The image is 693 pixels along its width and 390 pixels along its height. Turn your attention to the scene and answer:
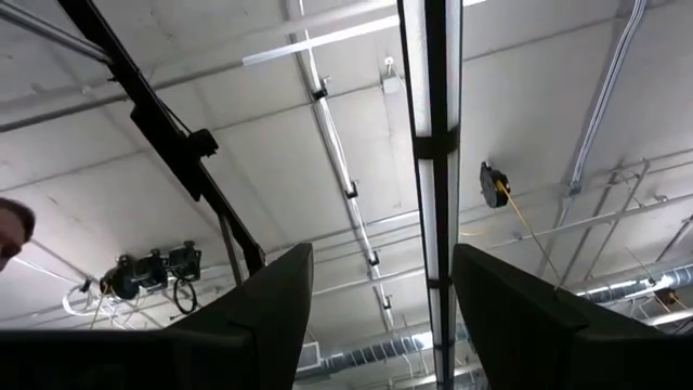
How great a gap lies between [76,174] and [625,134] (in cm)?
419.9

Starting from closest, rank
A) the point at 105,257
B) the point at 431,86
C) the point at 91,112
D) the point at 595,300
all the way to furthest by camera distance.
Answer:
the point at 431,86 < the point at 91,112 < the point at 105,257 < the point at 595,300

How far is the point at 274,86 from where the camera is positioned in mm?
2071

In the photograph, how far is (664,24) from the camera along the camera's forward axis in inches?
90.98

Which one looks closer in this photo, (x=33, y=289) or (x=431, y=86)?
(x=431, y=86)

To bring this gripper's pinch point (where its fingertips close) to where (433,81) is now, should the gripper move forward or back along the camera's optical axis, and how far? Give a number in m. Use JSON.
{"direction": "forward", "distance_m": 1.231}

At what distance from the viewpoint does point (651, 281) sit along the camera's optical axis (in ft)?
12.922

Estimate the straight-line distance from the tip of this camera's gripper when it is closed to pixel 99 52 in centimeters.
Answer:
69.0

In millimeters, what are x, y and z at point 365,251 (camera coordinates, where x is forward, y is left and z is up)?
(3277, -164, -512)

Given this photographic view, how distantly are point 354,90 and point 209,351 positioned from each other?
2.211 m

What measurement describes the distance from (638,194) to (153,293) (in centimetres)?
465.6

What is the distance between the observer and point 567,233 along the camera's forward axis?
12.097 ft

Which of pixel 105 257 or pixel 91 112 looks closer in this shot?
pixel 91 112

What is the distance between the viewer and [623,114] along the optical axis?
2.779 metres

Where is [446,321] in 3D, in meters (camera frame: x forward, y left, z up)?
(2.776, -0.788, -0.990)

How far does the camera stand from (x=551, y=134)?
2807 mm

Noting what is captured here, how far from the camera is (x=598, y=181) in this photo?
10.686 feet

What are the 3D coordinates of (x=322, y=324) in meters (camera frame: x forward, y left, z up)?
(4.036, 0.299, -1.474)

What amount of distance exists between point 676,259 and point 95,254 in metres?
6.082

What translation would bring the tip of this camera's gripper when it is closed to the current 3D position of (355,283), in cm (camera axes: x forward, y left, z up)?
(343.9, -6.8, -85.6)

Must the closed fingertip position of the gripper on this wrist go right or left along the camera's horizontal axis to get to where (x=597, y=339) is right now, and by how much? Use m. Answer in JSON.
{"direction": "right", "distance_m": 0.028}

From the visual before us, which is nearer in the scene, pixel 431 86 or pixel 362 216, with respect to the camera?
pixel 431 86

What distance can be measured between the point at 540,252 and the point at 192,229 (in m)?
3.585

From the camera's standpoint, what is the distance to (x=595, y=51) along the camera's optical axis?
7.805 feet

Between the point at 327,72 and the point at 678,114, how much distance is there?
2971 mm

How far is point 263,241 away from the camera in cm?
300.7

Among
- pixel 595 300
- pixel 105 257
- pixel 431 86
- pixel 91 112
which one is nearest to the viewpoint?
pixel 431 86
